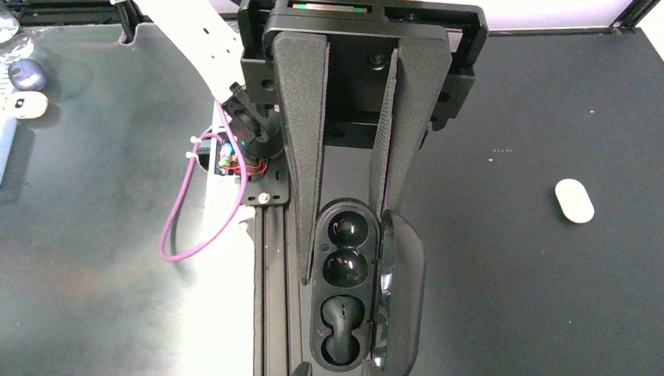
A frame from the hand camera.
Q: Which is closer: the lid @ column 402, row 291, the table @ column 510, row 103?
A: lid
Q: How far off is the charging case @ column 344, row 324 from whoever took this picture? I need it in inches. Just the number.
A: 4.8
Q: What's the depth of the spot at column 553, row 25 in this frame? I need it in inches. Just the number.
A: 29.6
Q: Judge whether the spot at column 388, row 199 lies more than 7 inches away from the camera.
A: No.
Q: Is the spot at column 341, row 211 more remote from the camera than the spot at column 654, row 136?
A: No.
